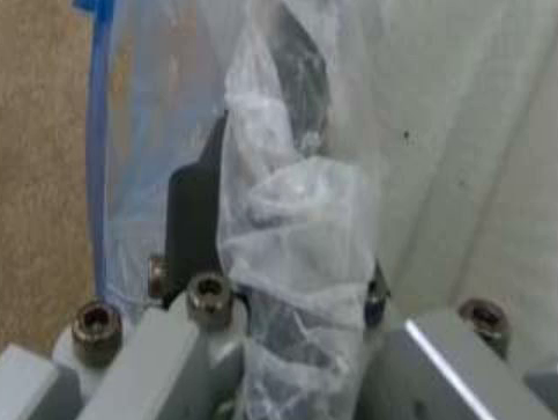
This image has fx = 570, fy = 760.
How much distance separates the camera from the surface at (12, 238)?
37.6 centimetres
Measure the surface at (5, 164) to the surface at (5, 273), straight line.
6.7 centimetres
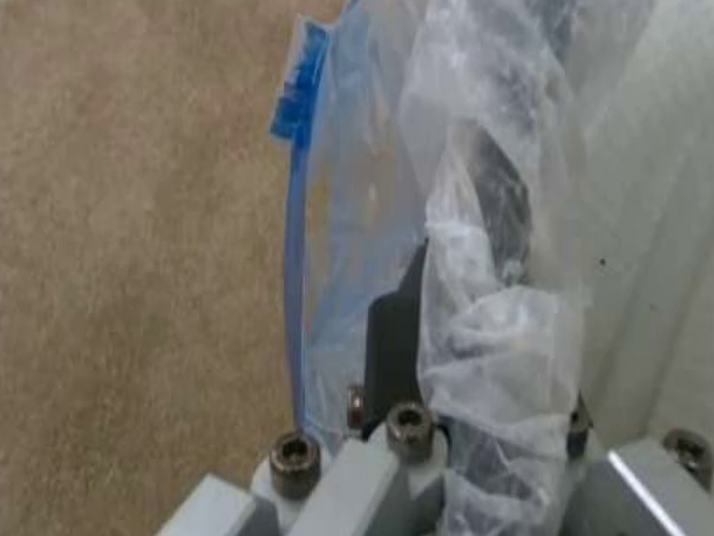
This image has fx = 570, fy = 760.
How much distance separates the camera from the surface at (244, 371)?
44.0 centimetres
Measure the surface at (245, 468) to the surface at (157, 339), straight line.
10.6 centimetres
